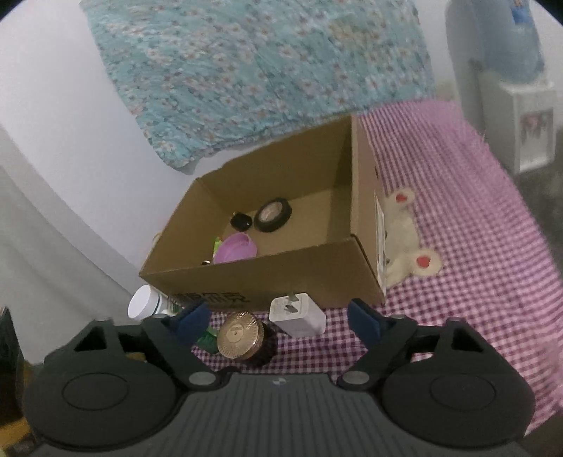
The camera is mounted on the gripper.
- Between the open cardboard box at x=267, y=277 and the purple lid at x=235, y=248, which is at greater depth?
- the purple lid
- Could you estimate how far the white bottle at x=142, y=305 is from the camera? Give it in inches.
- 11.3 inches
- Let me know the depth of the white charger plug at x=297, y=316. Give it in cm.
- 24.1 centimeters
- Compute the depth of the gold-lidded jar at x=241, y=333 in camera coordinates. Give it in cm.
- 26.6 centimeters
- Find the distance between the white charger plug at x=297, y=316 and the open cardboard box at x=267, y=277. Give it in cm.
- 4.6 centimeters
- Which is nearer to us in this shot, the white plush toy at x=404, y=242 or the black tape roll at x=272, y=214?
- the white plush toy
